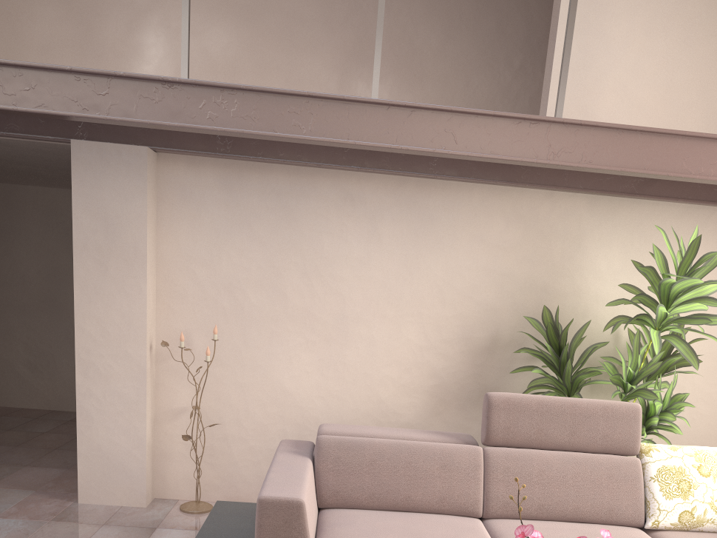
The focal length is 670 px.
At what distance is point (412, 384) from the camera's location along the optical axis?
4074 mm

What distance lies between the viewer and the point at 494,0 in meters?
5.98

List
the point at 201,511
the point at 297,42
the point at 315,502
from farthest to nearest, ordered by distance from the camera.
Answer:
1. the point at 297,42
2. the point at 201,511
3. the point at 315,502

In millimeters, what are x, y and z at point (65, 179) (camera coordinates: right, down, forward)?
(-2313, -667, 5734)

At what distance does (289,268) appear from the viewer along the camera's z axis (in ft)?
13.4

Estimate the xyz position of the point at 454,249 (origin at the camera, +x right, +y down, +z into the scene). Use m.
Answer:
(0.57, -0.11, 4.10)

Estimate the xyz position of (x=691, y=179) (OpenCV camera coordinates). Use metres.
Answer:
(1.61, -0.42, 3.41)

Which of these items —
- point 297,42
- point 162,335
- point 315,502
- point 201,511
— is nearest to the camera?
point 315,502

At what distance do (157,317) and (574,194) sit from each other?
2549 millimetres

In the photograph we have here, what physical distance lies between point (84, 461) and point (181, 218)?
59.8 inches

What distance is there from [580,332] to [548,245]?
594mm

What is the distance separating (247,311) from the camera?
4.06 metres

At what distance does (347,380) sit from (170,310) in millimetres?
1121

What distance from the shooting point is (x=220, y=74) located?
19.4 ft

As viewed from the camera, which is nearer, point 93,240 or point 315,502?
point 315,502

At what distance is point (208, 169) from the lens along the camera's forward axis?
4082mm

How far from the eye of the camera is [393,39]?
5953 millimetres

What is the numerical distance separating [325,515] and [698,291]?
7.46 ft

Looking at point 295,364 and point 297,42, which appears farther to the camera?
point 297,42

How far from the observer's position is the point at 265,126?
133 inches

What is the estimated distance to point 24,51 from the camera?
232 inches

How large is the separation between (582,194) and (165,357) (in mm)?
2639

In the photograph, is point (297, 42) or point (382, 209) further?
point (297, 42)
